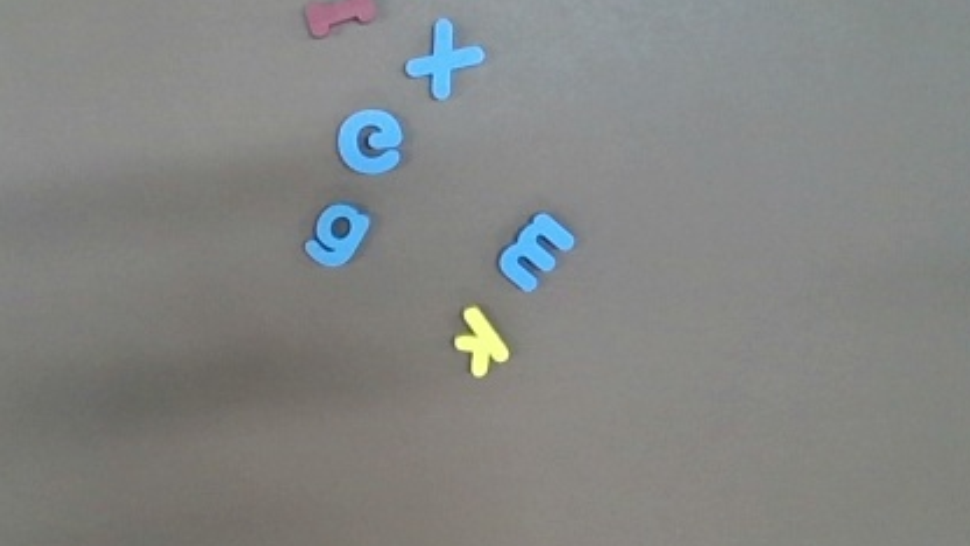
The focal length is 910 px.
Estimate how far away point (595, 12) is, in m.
0.440
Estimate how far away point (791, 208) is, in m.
0.455
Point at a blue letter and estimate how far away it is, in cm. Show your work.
Position in the image: (334, 246)
Opposite edges: (322, 264), (352, 206)
Span in the image = √((352 - 322)² + (264 - 206)²) = 65 px
Real span ≈ 3.4 cm
Distance = focal length · real span / span in the image = 910 · 3.4 / 65 = 47.6 cm
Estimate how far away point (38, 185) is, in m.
0.470
